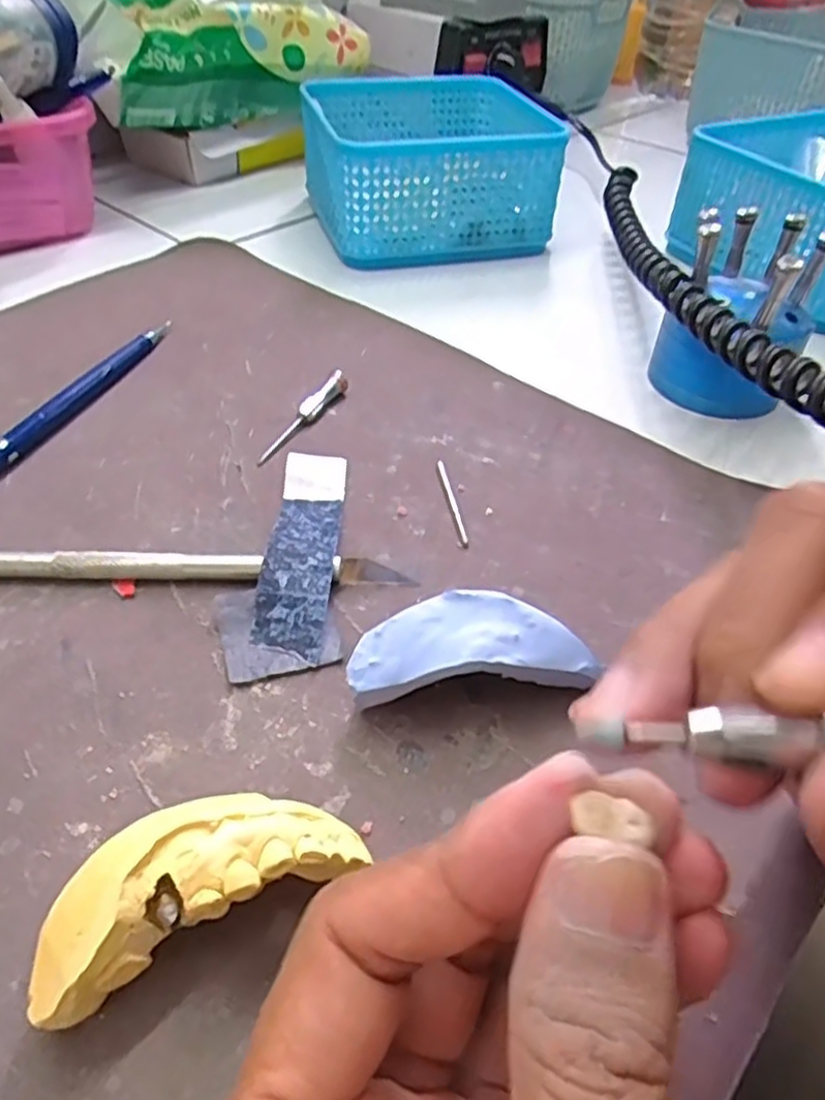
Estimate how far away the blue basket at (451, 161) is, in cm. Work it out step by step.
Opposite edges: (304, 165), (564, 165)
Real size ≈ 15.5 cm
Size in pixels = 564 - 304 = 260 px
Focal length ≈ 740 px
Distance from the camera = focal length × real size / size in pixels = 740 × 15.5 / 260 = 44.1 cm
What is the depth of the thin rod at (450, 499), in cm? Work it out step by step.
Opposite edges: (438, 460), (466, 549)
Real size ≈ 3.3 cm
Size in pixels = √((466 - 438)² + (549 - 460)²) = 93 px
Distance from the camera = focal length × real size / size in pixels = 740 × 3.3 / 93 = 26.3 cm
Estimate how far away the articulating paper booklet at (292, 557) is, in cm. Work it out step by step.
Opposite edges: (290, 452), (284, 675)
Real size ≈ 7.2 cm
Size in pixels = √((290 - 284)² + (675 - 452)²) = 223 px
Distance from the camera = focal length × real size / size in pixels = 740 × 7.2 / 223 = 23.9 cm
